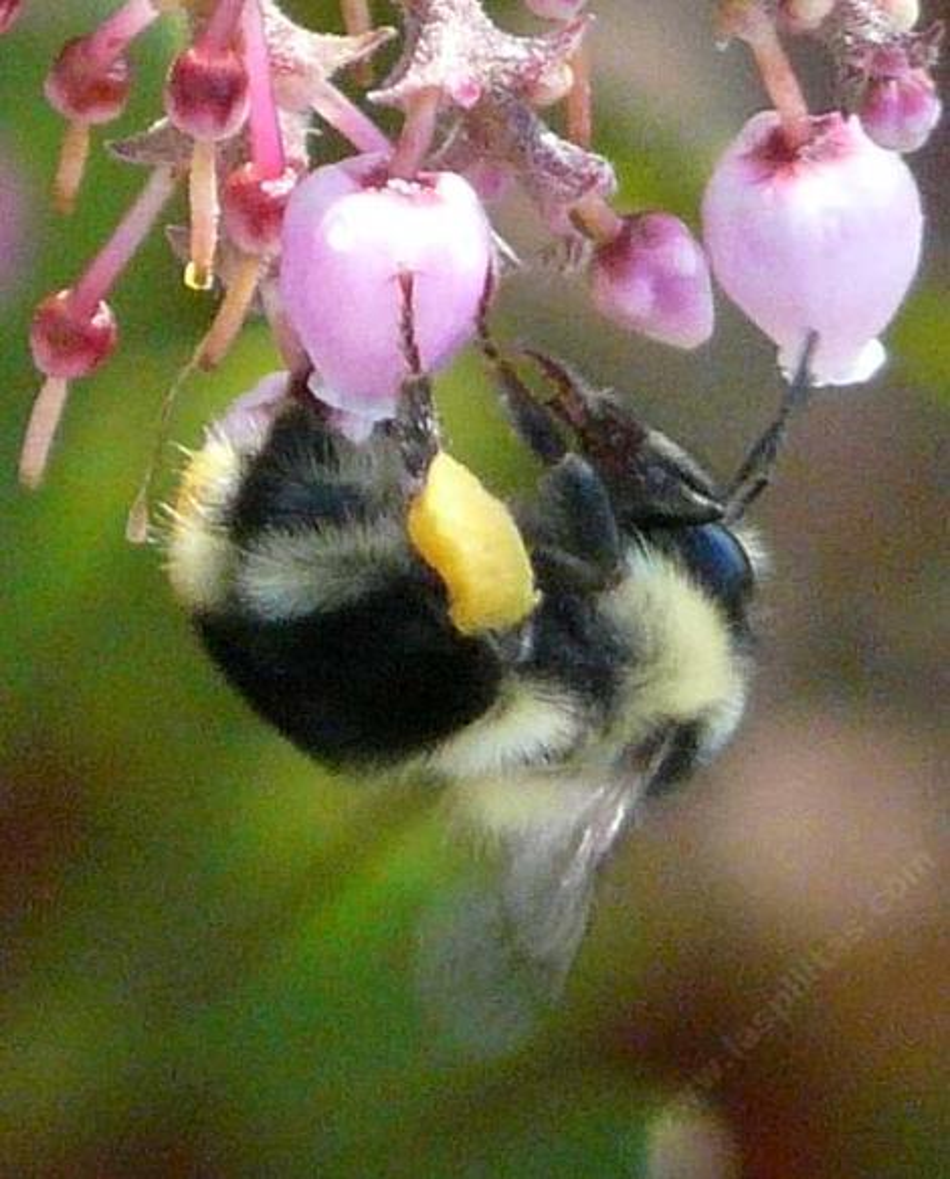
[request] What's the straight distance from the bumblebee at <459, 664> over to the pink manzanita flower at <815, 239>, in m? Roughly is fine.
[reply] 0.01
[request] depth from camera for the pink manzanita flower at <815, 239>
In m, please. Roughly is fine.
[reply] 0.08
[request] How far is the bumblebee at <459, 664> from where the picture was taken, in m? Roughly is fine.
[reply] 0.09
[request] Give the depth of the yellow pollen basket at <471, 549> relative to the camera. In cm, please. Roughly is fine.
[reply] 8
